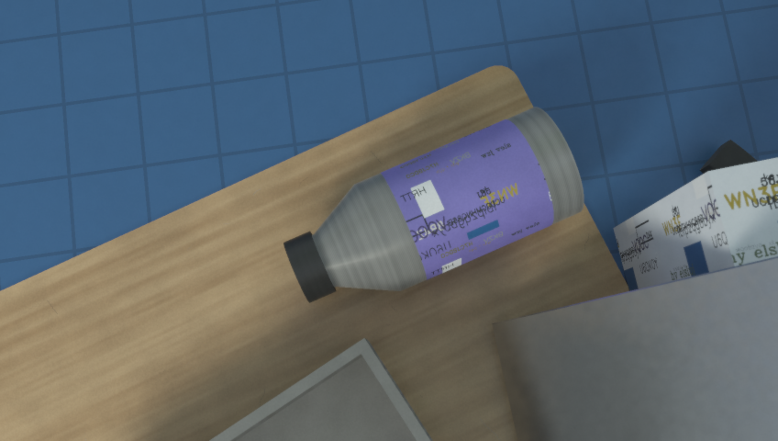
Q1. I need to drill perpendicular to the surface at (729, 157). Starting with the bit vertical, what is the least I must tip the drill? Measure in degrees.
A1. 1 deg

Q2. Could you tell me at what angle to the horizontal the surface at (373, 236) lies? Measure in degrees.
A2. 27 deg

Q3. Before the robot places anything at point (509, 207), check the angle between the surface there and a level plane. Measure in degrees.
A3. 32 deg

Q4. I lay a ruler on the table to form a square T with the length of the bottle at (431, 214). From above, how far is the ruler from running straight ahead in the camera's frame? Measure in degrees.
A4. 24 deg

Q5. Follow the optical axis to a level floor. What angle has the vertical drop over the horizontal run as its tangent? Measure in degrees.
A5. 80 deg

